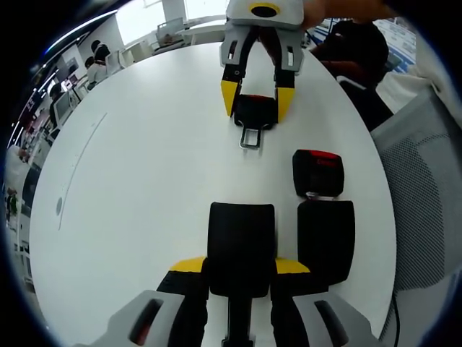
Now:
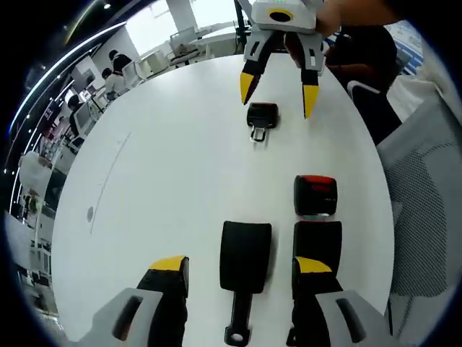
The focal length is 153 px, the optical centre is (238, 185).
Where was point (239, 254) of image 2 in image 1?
[235, 245]
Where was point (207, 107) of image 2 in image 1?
[189, 86]
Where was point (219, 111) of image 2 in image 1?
[202, 90]
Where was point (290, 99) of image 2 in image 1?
hidden
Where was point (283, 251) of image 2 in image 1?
[285, 239]
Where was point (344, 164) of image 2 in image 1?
[340, 145]
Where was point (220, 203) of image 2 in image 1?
[204, 184]
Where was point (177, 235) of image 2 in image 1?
[151, 226]
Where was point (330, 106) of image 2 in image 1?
[320, 92]
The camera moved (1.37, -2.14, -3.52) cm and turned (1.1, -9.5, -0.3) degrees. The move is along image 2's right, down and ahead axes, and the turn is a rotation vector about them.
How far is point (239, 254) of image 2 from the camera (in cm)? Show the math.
Same point in image 1: (235, 245)
Lens distortion: too large to triangulate
Depth ≈ 13.5 cm
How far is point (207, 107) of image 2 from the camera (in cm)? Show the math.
Same point in image 1: (189, 86)
Lens distortion: too large to triangulate
Depth ≈ 29.5 cm
